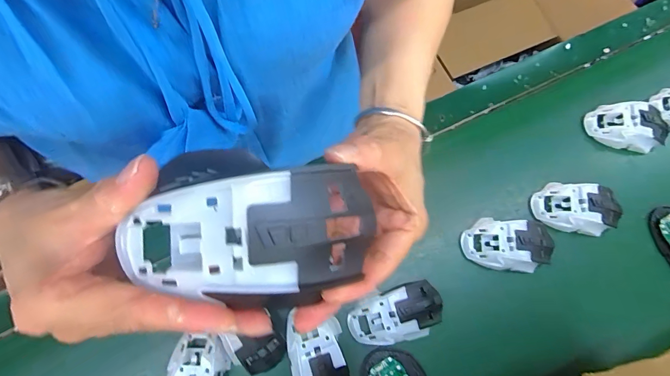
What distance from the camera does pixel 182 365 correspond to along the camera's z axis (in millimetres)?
406

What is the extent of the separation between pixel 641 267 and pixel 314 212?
1.816ft

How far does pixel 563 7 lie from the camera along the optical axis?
3.231 ft

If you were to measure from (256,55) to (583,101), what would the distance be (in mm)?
556

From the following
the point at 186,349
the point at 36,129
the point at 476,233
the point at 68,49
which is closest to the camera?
the point at 68,49

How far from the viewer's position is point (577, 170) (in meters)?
0.529

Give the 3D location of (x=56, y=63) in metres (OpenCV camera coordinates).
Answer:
(-0.113, -0.050, 0.147)

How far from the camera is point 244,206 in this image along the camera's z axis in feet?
0.496

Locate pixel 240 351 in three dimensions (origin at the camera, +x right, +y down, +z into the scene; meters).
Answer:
(-0.108, 0.186, 0.412)

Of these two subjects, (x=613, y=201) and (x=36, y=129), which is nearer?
(x=36, y=129)

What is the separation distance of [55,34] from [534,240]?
503 millimetres

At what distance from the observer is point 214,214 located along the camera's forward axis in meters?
0.152

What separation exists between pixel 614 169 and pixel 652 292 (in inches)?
6.86

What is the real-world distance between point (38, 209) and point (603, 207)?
0.575m

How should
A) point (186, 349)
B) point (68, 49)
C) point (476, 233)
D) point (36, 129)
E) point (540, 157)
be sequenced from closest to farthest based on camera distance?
1. point (68, 49)
2. point (36, 129)
3. point (186, 349)
4. point (476, 233)
5. point (540, 157)

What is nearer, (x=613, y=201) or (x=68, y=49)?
(x=68, y=49)

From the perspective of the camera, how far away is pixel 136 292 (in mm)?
155

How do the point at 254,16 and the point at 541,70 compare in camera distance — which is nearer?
the point at 254,16

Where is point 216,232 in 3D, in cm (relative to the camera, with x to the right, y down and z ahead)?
(-4.9, 1.9, 15.2)

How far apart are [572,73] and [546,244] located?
0.951ft

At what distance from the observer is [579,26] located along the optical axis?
939mm

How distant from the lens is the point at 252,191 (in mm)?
153

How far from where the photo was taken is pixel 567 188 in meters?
0.486
